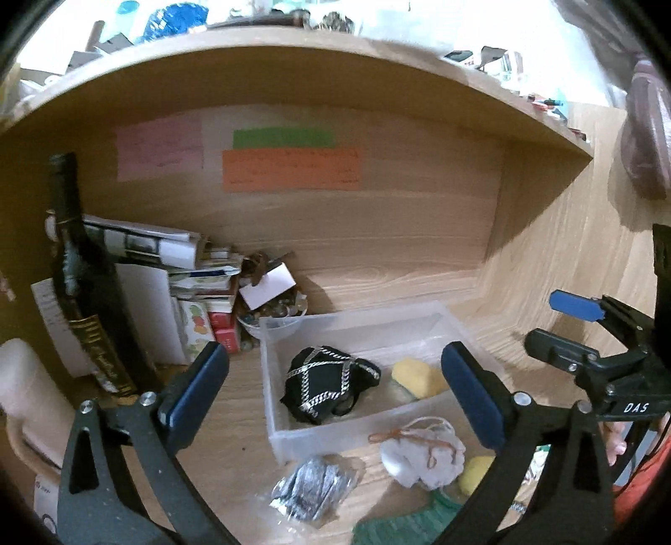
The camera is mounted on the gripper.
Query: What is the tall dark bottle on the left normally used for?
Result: It is normally used for holding a drink such as wine.
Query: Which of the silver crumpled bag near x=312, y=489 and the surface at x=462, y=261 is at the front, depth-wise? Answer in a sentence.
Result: Of the silver crumpled bag near x=312, y=489 and the surface at x=462, y=261, the one in front from the camera's view is the silver crumpled bag near x=312, y=489.
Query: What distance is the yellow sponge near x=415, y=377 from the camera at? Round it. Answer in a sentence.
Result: From the viewpoint of this photo, the yellow sponge near x=415, y=377 is 0.28 metres away.
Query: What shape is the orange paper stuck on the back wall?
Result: It is a wide rectangle.
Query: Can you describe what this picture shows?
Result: Black gripper jaws reach into a wooden shelf holding a dark bottle, a stack of papers and boxes, a clear plastic bin with a black item and a yellow lump in it, and several small pouches in front.
